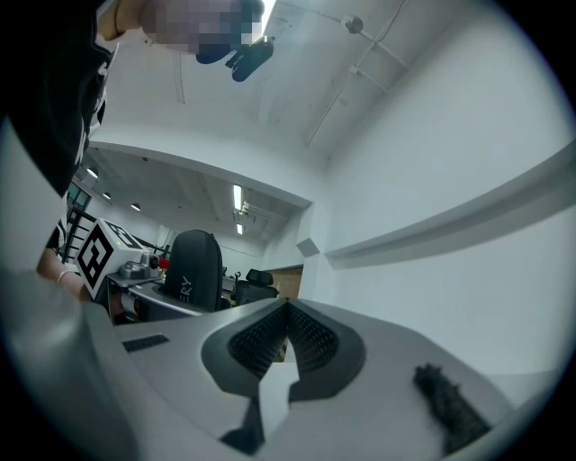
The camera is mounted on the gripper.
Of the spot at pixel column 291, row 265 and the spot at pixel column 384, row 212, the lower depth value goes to the spot at pixel column 384, row 212.
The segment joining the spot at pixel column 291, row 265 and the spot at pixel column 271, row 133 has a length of two hundred forty-four centimetres.
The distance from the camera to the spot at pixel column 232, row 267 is six hundred seven centimetres.
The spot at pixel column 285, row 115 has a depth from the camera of one hundred eighty-five centimetres.
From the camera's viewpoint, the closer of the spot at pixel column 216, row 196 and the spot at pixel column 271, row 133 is the spot at pixel column 271, row 133.
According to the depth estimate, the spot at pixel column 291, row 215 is four hundred eight centimetres from the camera.
